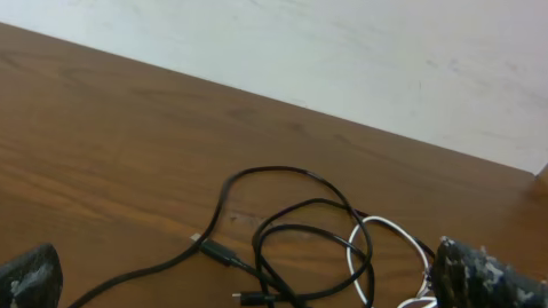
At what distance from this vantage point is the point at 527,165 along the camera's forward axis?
717 millimetres

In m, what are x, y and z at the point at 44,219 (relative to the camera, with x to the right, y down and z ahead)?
(-0.184, 0.052, 0.281)

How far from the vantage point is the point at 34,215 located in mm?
281

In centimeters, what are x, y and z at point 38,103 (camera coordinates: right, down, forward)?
(-27.3, -5.8, 40.2)

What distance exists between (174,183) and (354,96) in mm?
370

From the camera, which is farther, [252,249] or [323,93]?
[323,93]

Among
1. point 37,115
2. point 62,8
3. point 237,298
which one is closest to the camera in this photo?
point 237,298

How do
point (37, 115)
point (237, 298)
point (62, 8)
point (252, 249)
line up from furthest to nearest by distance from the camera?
point (62, 8), point (37, 115), point (252, 249), point (237, 298)

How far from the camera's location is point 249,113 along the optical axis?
1.815 ft

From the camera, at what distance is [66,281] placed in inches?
9.73

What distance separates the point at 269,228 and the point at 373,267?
0.105m

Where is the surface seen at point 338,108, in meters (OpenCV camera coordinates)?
(0.106, -0.078, 0.639)

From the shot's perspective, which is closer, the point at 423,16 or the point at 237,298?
the point at 237,298

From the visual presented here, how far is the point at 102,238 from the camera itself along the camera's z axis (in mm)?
286

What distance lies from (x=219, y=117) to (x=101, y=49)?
23.5 centimetres

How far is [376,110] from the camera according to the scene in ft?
2.117

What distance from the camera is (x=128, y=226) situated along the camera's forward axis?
1.001 ft

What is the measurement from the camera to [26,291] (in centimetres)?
7.5

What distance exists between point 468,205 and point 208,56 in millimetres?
434

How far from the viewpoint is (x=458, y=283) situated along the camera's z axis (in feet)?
0.292

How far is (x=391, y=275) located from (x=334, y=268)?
2.34 inches

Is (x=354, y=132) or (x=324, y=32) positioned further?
(x=354, y=132)

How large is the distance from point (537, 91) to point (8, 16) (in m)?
0.849
